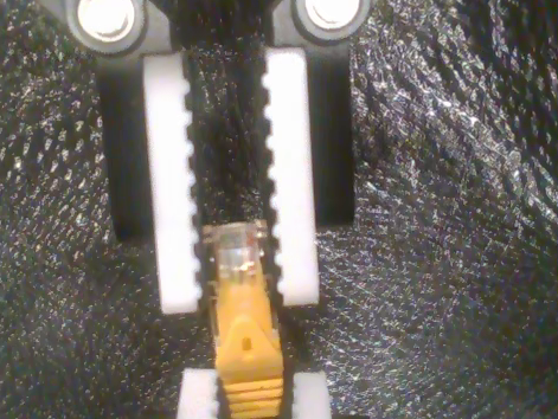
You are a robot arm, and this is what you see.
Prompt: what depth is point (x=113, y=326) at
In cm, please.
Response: around 39.7 centimetres

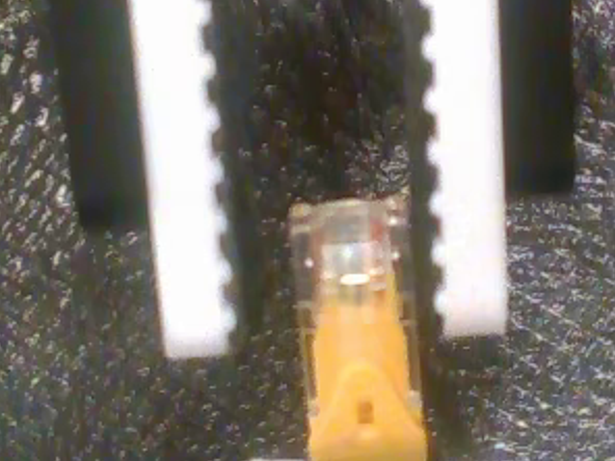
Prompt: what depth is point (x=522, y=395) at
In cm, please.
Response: around 40.2 centimetres

